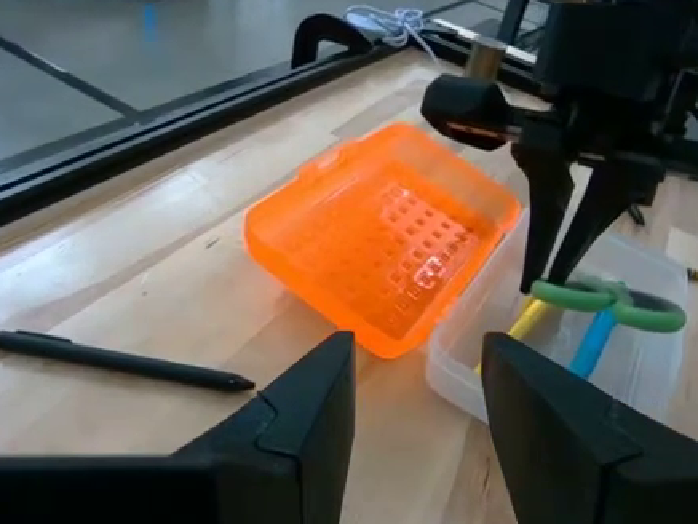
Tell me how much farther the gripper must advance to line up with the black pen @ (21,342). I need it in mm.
143
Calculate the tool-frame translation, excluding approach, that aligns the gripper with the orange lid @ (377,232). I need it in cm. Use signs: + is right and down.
[-1.2, 5.4]
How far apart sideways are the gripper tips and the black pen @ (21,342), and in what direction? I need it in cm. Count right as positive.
-19.9
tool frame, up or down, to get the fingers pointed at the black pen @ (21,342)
down
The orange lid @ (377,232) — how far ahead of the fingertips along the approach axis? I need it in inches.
11.4
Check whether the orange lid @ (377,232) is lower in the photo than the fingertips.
no
